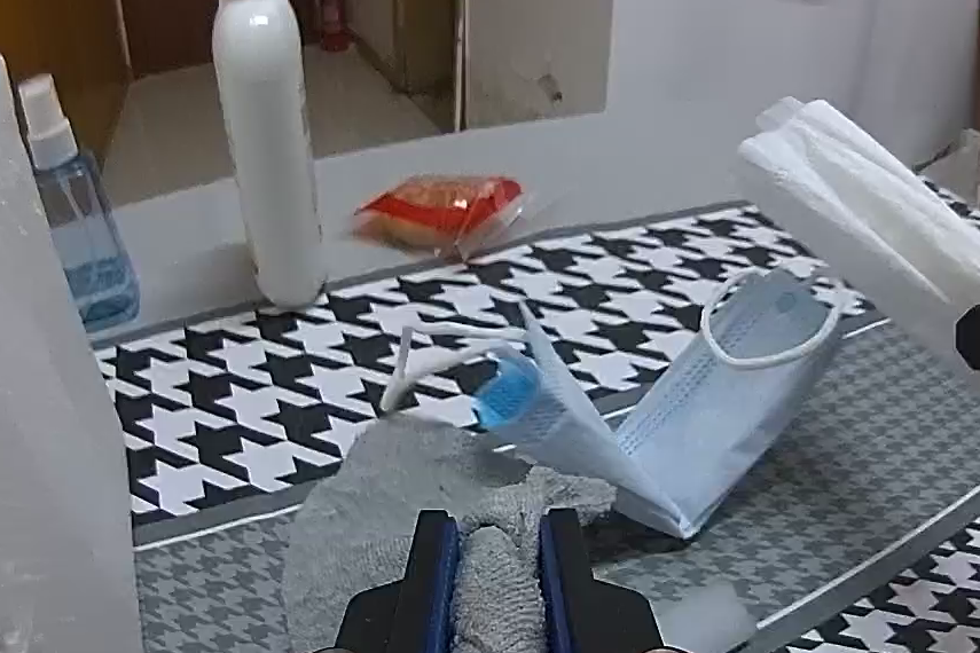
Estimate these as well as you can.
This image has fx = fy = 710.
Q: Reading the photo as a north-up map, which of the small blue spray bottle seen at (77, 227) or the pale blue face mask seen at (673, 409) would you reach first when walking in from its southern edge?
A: the pale blue face mask
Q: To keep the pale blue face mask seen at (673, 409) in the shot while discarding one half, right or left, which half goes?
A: left
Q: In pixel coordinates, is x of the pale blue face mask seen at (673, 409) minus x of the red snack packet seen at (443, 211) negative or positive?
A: positive
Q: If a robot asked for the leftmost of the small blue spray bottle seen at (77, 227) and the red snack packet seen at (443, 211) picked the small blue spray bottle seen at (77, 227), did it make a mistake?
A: no
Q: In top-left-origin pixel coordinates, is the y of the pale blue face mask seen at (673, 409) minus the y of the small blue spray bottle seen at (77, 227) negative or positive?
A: positive
